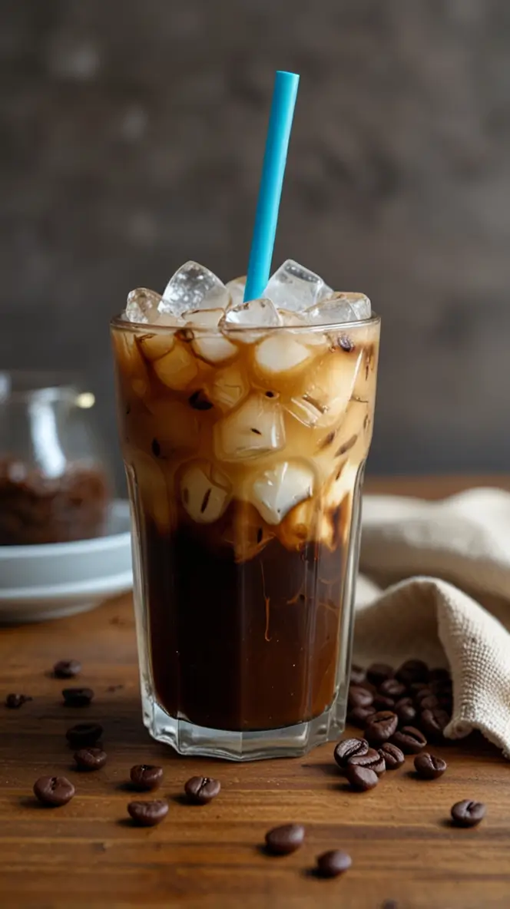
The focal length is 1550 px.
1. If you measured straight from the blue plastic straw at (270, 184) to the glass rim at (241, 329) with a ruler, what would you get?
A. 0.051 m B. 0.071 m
A. 0.051 m
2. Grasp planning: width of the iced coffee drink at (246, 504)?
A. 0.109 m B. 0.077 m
B. 0.077 m
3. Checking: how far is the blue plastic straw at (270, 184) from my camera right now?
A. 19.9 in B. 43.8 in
A. 19.9 in
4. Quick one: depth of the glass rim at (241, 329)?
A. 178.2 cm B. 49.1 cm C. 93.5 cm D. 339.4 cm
B. 49.1 cm
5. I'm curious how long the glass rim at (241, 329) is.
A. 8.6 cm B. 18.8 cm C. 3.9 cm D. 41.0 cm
A. 8.6 cm
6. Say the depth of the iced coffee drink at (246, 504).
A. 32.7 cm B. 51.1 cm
B. 51.1 cm
